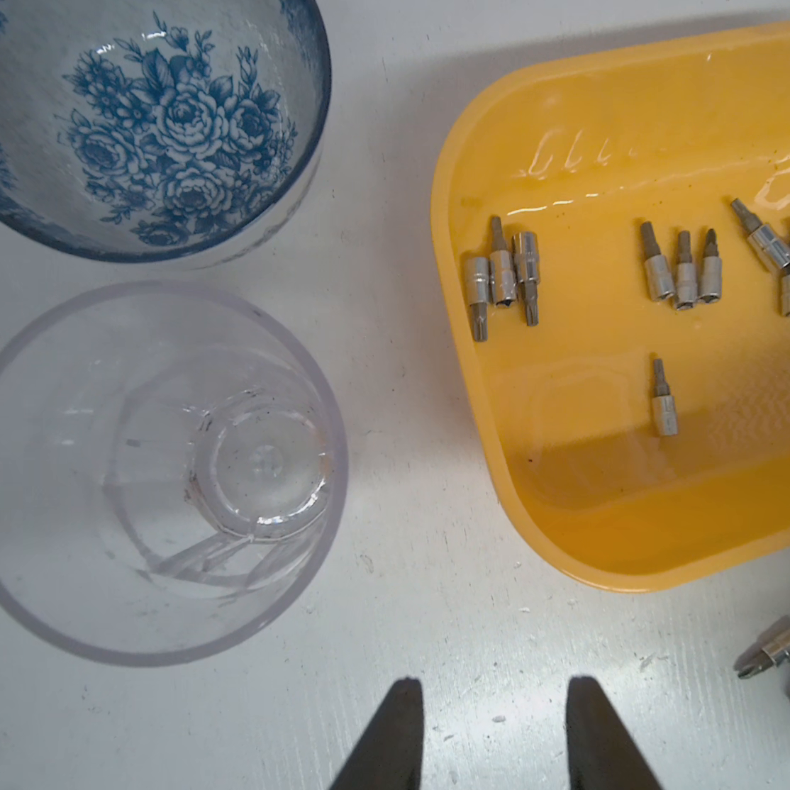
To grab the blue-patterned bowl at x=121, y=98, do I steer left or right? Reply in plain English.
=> Left, no doubt.
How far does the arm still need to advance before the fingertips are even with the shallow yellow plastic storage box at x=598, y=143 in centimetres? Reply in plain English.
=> Around 16.5 cm to go.
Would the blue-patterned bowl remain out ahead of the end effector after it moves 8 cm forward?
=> yes
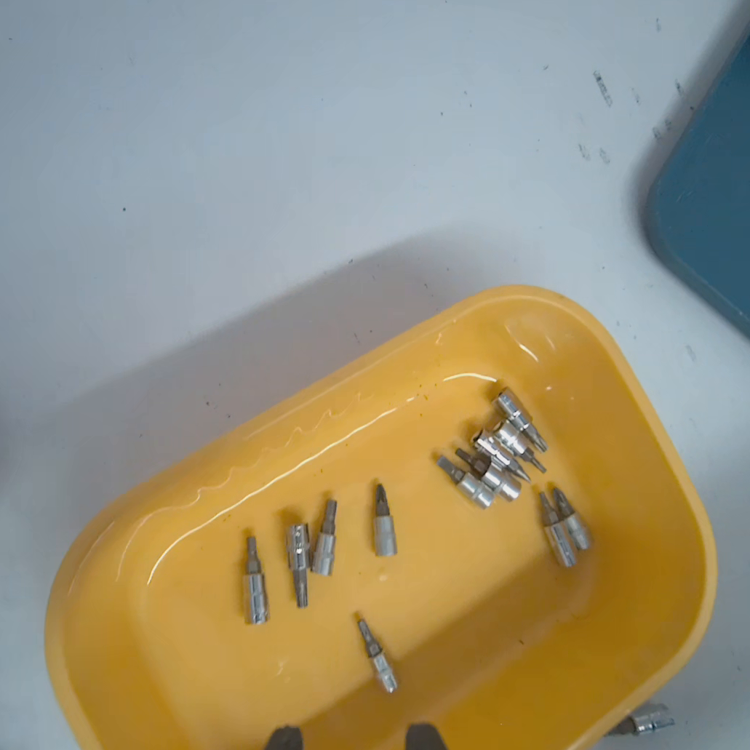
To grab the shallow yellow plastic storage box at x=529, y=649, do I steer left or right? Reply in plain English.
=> Right, no doubt.
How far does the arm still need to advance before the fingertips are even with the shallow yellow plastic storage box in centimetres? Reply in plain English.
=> Around 11.1 cm to go.
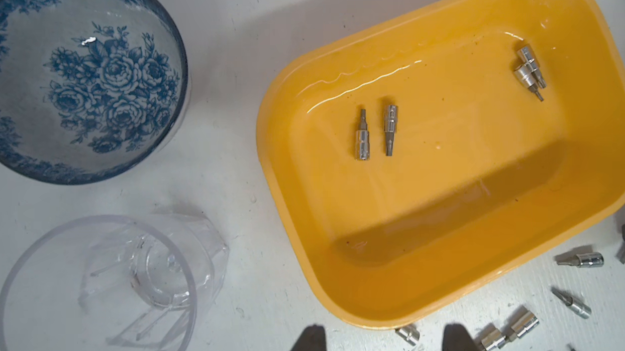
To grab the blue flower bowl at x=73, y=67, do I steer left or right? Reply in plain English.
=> Left, no doubt.
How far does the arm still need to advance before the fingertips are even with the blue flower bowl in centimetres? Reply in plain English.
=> Around 15.6 cm to go.
